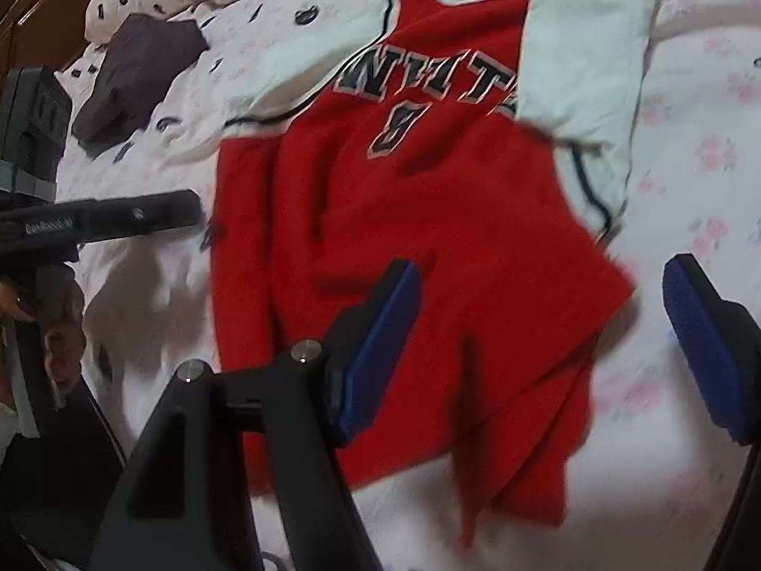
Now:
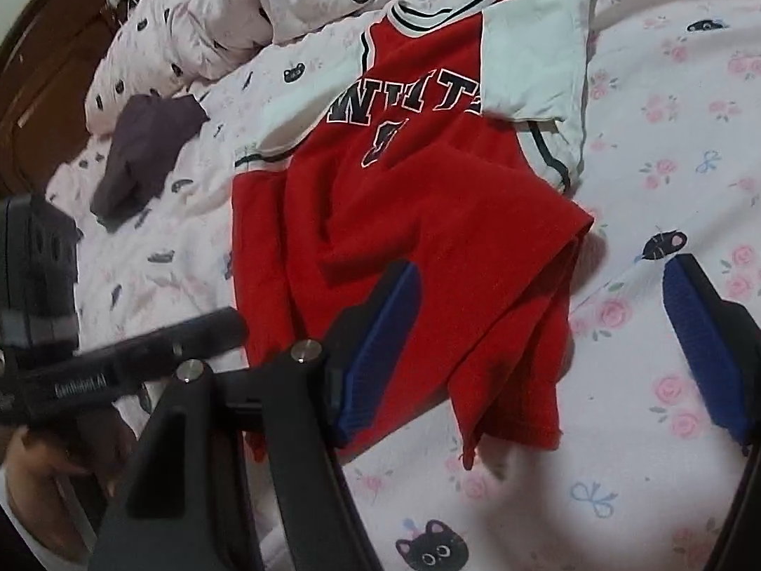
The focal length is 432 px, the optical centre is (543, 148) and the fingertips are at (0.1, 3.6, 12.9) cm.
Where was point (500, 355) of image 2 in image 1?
[515, 429]
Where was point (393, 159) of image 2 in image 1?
[407, 154]
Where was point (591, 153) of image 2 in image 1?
[636, 194]
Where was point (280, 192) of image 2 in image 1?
[271, 165]
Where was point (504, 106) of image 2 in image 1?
[546, 118]
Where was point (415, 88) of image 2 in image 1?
[442, 69]
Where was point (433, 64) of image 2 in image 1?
[465, 43]
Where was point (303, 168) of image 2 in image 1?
[301, 142]
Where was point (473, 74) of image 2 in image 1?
[510, 64]
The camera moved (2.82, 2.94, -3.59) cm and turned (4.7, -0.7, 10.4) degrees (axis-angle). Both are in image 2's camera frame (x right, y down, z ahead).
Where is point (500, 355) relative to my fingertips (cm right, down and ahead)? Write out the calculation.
Match in image 1: (515, 429)
Lens distortion: too large to triangulate
Depth ≈ 15.9 cm
Right of the camera ≈ -1.7 cm
Down from the camera ≈ 8.3 cm
Offset = (right, down, depth) - fingertips = (-1.7, 8.3, 15.9) - (0.1, 3.6, 12.9) = (-1.8, 4.7, 3.0) cm
Between the fingers? no
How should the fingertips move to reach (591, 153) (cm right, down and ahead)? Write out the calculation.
Match in image 1: (636, 194)
Lens distortion: small
Corrected for the turn = (636, 194) rotated by (-4.7, 0.7, -10.4) degrees = (653, 212)
Shift in x = 653 - 591 = 62 px
Pixels from centre = 653 - 543 = 110 px
Depth = (focal length * move right - pixels from centre * move ahead) / shift = (432 * 2.82 - 110 * (-3.59)) / 62 = (1218.24 - (-394.9)) / 62 = 1613.14 / 62 = 26.0 cm
Right of the camera = (x - centre x) * depth / focal length = (591 - 543) * 26.0 / 432 = 2.9 cm
Down from the camera = (y - centre y) * depth / focal length = (153 - 148) * 26.0 / 432 = 0.3 cm
Offset = (right, down, depth) - fingertips = (2.9, 0.3, 26.0) - (0.1, 3.6, 12.9) = (2.8, -3.3, 13.1) cm
Between the fingers? no
